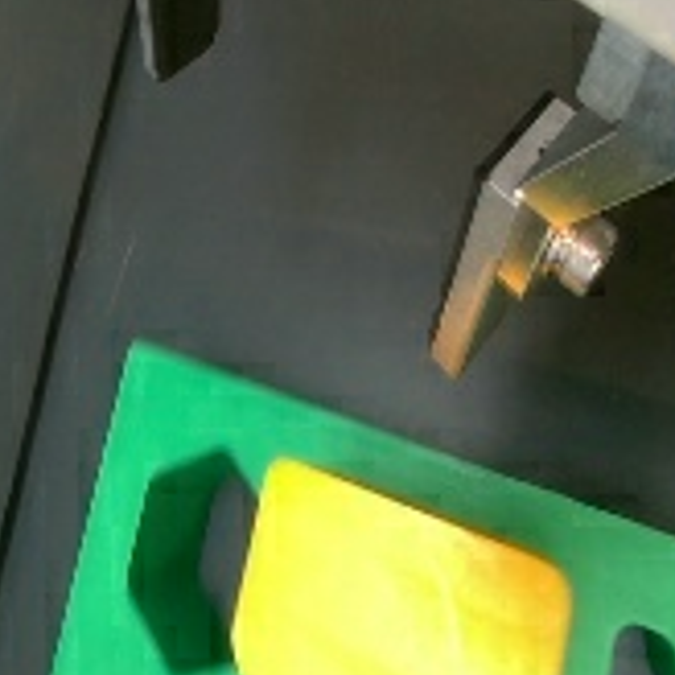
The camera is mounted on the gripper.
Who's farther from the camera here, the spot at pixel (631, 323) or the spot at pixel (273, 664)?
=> The spot at pixel (631, 323).
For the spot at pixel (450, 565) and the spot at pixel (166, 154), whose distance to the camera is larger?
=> The spot at pixel (166, 154).
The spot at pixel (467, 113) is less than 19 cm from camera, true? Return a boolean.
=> False
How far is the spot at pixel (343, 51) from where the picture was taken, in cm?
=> 26.7 cm.
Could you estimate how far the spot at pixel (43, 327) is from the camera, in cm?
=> 27.5 cm.
